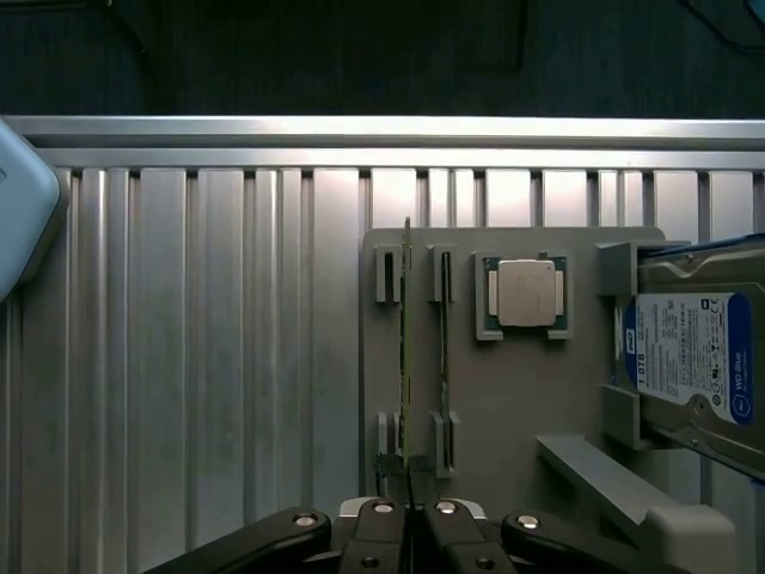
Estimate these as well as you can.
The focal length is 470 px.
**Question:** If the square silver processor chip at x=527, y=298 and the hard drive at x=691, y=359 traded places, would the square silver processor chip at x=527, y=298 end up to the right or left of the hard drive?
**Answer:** Right

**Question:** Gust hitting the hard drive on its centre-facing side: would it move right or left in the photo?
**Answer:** Right

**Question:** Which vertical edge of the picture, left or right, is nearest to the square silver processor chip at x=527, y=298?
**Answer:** Right

